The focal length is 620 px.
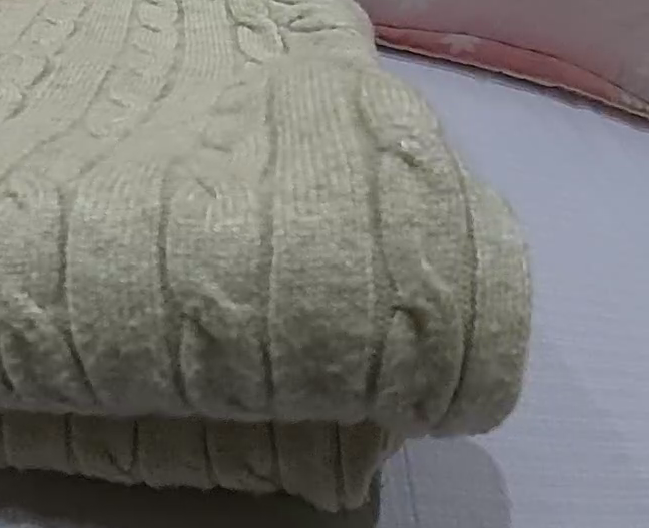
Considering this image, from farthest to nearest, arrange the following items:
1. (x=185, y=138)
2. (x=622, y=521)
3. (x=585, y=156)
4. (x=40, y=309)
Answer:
1. (x=585, y=156)
2. (x=622, y=521)
3. (x=185, y=138)
4. (x=40, y=309)

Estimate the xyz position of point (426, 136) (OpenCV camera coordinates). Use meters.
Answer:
(0.018, -0.022, 0.105)

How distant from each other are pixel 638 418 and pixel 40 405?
167 mm

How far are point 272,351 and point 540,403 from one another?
10.4 centimetres

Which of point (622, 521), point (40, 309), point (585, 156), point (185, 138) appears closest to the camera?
point (40, 309)

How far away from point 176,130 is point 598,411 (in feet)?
0.455

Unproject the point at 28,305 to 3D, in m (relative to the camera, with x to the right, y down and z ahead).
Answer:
(-0.046, 0.005, 0.089)

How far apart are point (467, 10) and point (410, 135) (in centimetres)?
22.6

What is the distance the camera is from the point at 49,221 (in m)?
0.093

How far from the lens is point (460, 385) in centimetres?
9.8

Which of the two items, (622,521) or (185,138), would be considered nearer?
(185,138)

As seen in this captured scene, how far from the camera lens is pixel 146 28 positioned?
169 millimetres

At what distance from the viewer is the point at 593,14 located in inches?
11.36

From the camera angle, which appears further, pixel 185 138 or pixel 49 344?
pixel 185 138

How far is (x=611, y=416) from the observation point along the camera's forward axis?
6.65 inches

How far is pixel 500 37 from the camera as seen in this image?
0.304 metres

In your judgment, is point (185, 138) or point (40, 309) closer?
point (40, 309)

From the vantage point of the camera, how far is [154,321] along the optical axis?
0.091 m

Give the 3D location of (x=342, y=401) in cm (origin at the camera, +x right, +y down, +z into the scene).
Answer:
(0.3, 2.1, 9.7)

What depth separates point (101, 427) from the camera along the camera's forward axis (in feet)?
0.354

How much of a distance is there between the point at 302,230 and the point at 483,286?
2.9 cm

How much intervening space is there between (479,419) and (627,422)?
0.316 ft

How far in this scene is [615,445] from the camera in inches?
6.37
